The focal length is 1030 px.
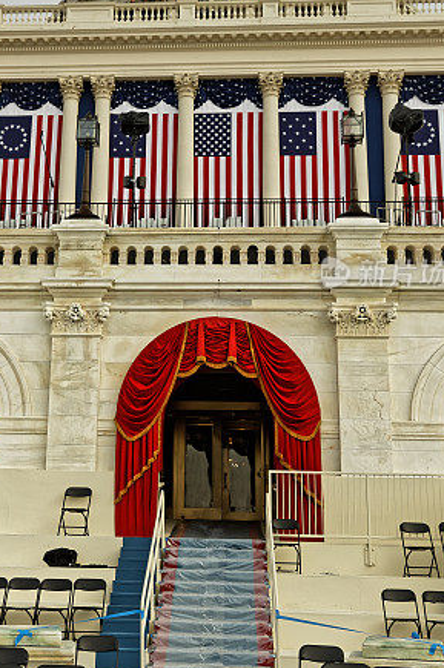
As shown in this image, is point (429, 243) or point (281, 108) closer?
point (429, 243)

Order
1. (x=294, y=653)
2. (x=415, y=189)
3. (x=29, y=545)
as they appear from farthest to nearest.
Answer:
(x=415, y=189) > (x=29, y=545) > (x=294, y=653)

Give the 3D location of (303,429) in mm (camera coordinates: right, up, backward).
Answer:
(1456, -1704, -18763)

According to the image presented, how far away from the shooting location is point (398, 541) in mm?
17395

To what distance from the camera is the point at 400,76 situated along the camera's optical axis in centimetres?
3808

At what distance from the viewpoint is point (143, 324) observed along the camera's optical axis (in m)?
19.5

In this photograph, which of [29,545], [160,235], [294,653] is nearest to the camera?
[294,653]

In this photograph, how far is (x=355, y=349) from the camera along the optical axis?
19.2 metres

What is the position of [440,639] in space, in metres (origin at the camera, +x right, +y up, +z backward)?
(2.94, -4.13, -14.43)

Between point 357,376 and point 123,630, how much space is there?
6.82 m

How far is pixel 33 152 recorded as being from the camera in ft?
122

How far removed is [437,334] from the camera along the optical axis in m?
19.4

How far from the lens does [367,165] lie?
37.2 metres

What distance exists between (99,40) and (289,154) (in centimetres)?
883

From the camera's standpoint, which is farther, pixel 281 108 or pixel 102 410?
pixel 281 108

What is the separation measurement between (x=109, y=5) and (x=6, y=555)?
28814 mm

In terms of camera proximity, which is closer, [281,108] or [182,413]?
[182,413]

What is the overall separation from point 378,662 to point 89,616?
4283 mm

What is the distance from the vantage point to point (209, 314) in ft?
64.5

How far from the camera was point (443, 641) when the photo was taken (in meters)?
14.4

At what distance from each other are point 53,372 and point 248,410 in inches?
195

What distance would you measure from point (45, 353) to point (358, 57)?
2352cm

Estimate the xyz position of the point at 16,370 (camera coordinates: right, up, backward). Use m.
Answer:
(-3.90, -0.70, -19.30)
